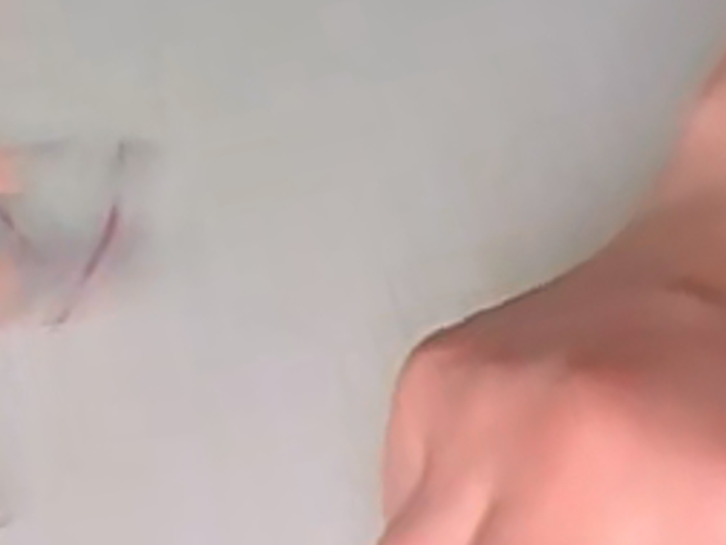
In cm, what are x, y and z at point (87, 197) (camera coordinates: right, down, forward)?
(-5.9, -1.6, 35.6)

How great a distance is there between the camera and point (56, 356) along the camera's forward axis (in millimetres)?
325

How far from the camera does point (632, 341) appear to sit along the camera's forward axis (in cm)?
23.9

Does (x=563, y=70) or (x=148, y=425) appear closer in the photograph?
(x=148, y=425)

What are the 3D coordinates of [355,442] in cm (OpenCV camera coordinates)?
(-0.1, 3.3, 32.3)

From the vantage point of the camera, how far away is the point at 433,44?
40.1 centimetres

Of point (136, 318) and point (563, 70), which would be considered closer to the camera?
point (136, 318)

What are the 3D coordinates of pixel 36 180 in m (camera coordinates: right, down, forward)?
(-0.071, -0.020, 0.358)

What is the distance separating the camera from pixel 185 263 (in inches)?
13.64

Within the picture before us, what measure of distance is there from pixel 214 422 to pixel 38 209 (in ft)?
0.214

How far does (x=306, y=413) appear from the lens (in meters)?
0.327

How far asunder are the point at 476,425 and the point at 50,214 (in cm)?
14.3

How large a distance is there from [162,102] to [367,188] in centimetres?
5.1

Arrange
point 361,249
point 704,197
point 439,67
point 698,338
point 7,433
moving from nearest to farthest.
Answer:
point 698,338 < point 704,197 < point 7,433 < point 361,249 < point 439,67

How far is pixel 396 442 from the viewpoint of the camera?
0.259m

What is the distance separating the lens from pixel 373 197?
0.366m

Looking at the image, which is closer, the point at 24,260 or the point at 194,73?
the point at 24,260

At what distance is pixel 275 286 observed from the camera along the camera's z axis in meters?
0.347

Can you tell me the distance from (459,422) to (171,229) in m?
0.126

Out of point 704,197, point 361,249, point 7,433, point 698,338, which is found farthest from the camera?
point 361,249

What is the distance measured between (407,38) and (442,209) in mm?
54

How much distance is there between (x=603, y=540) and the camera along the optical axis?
0.223 m

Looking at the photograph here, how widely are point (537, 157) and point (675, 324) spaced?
0.139 metres
